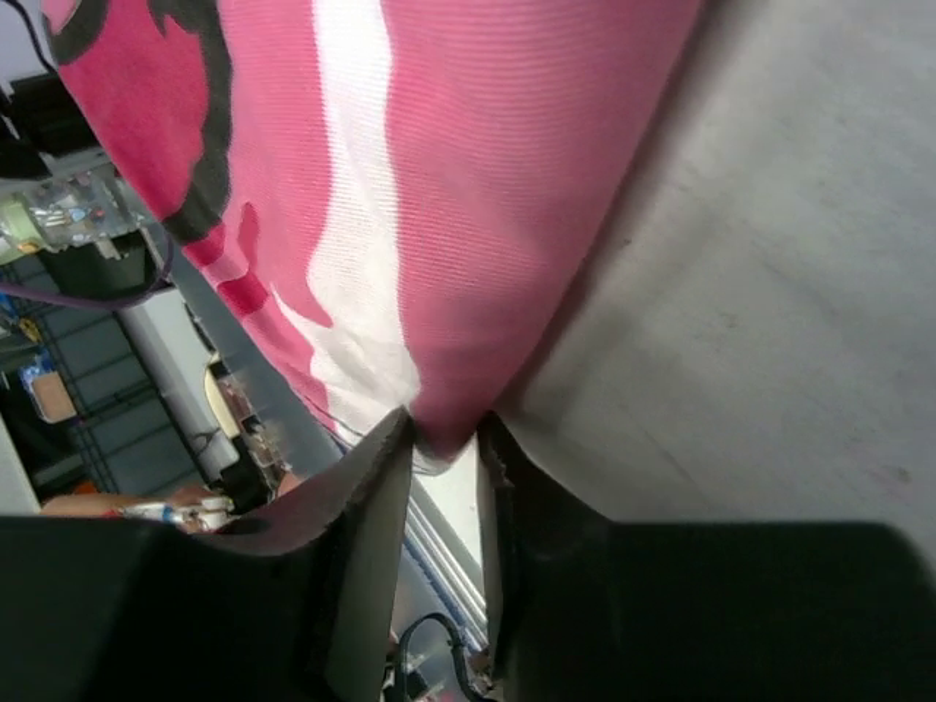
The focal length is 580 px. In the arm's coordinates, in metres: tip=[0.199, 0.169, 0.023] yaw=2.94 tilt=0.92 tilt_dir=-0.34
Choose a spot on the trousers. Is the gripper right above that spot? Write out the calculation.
Trousers: pixel (446, 417)
Where the gripper would land: (444, 423)
Error right in the picture ≈ 0.010 m
Error up in the picture ≈ 0.017 m
Picture right, in the arm's axes = (cos(yaw), sin(yaw)) = (cos(2.94), sin(2.94)) = (-0.980, 0.200)
Picture up, in the arm's axes = (-sin(yaw), cos(yaw)) = (-0.200, -0.980)
Move = error right × picture right + error up × picture up = 0.010 × (-0.980, 0.200) + 0.017 × (-0.200, -0.980) = (-0.013, -0.015) m
Target = tip + move = (0.199, 0.169) + (-0.013, -0.015) = (0.186, 0.154) m
Distance to move = √((-0.013)² + (-0.015)²) = 0.01985 m
Lined up (within 0.02 m)? 0.01985 < 0.02, so yes
